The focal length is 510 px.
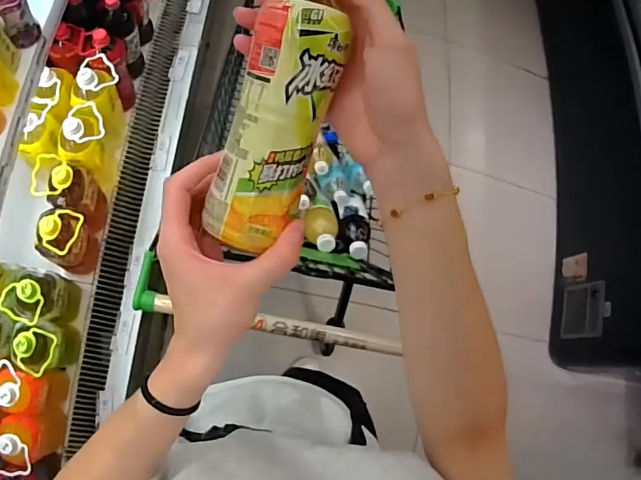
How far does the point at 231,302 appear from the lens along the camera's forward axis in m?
0.343

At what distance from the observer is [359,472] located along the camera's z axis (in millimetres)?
410

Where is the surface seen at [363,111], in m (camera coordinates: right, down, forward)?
(0.032, -0.087, 0.339)

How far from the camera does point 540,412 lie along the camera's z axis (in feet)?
6.157

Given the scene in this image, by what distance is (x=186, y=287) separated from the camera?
349 millimetres

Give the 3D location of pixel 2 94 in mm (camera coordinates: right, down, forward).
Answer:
(-532, -278, 736)

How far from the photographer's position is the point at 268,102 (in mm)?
317

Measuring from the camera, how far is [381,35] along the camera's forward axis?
30.8cm

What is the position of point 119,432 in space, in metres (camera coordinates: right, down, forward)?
(-0.156, 0.153, 0.357)

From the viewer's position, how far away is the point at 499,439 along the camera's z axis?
391 mm

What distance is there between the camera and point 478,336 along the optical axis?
1.256 ft

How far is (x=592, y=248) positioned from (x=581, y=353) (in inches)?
18.55

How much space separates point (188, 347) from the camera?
35.4cm
